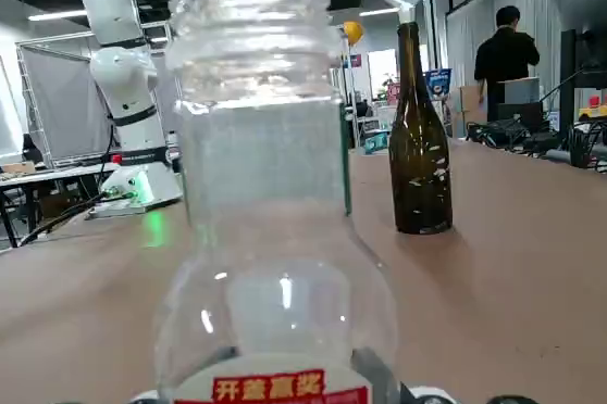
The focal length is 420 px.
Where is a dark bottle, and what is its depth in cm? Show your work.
Location: (420, 159)
Opposite edges: (411, 22), (423, 233)
Size in the image = sqrt((423 - 411)^2 + (233 - 22)^2) = 211 px
Real size ≈ 29.3 cm
Depth = focal length * real size / size in the image = 420 * 29.3 / 211 = 58.3 cm
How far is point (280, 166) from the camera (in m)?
0.11
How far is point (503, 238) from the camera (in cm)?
55.7
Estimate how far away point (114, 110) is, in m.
1.02
